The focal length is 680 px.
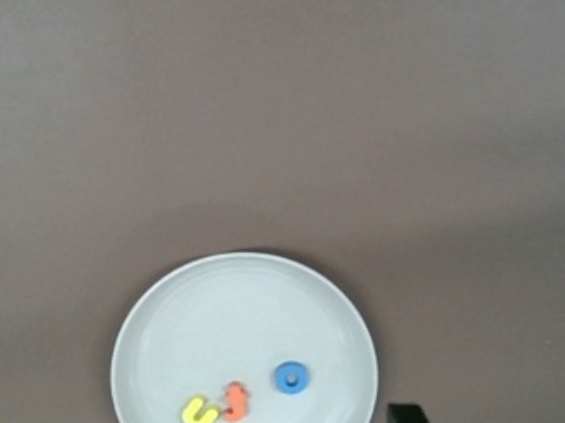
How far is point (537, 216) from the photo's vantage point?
51.5 centimetres

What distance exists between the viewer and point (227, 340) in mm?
523

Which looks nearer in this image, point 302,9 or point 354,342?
point 302,9

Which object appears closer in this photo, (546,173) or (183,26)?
(183,26)

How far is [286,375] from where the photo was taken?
0.53 metres

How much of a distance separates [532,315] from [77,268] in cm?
34.9

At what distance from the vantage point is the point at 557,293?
527 millimetres

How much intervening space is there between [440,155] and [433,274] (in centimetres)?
9.0

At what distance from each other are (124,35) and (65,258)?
17.5 centimetres

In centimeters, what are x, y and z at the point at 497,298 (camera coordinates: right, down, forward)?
(16.2, 6.5, 52.7)

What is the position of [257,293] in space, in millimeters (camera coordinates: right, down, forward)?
(-20, 62, 515)

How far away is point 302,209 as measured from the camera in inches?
19.99

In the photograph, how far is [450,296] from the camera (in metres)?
0.53

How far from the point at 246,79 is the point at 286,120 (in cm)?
4.2

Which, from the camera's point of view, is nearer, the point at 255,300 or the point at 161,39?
the point at 161,39

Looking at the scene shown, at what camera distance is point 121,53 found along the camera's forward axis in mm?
480

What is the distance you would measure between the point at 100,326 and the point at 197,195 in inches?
5.09

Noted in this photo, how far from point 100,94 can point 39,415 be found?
0.856 ft

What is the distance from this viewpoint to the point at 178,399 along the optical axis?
0.53 metres

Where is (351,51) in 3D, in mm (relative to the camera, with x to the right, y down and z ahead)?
(49, -116, 486)

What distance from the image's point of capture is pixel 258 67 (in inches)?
19.12
